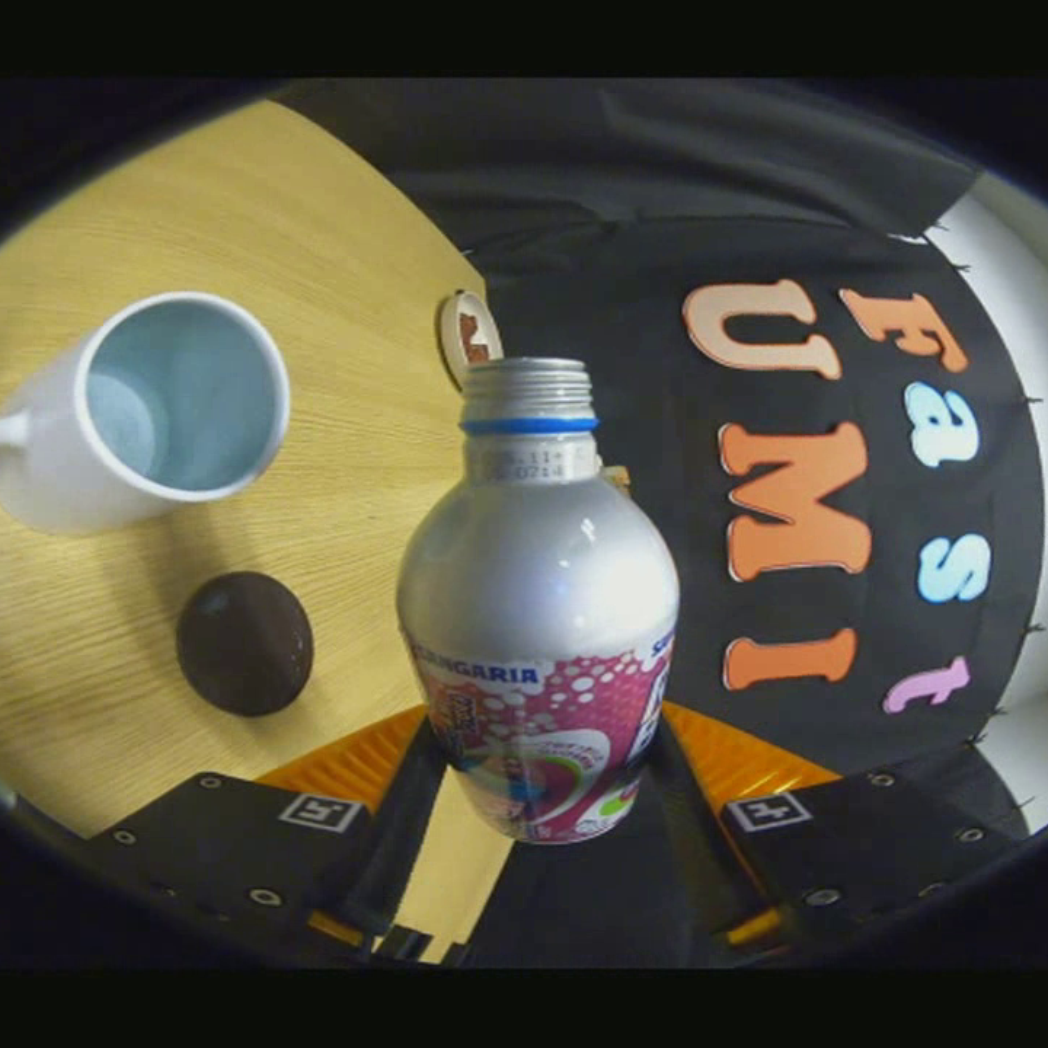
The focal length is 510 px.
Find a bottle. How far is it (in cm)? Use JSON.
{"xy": [539, 572], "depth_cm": 8.7}
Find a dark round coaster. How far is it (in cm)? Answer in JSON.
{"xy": [240, 638], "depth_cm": 23.6}
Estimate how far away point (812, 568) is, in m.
0.81
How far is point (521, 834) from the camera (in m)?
0.12
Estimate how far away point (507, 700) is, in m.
0.09
